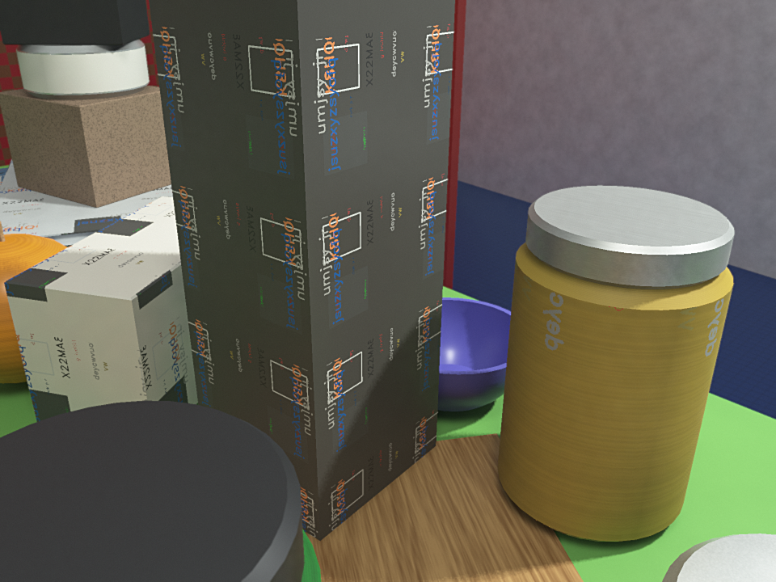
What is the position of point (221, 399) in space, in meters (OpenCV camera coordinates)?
(-0.067, 0.044, 0.293)

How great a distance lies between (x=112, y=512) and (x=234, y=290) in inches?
6.37

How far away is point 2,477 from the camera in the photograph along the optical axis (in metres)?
0.113

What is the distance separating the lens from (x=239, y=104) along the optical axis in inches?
9.00

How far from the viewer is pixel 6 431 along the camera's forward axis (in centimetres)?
34.7

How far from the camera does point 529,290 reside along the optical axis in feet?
0.848

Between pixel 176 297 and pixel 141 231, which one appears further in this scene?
pixel 141 231

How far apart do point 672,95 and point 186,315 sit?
272.4 cm

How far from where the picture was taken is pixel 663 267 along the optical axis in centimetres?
23.2

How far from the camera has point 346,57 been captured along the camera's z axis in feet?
0.725

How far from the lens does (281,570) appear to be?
0.328 ft

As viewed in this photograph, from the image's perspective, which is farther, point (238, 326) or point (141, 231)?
point (141, 231)

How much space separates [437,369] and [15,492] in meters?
0.223

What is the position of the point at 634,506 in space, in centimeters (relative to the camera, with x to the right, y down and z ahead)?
(9.1, 8.0, 26.9)

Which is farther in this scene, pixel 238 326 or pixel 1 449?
pixel 238 326

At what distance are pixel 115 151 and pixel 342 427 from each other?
329 mm

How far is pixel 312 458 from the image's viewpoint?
26.7 centimetres
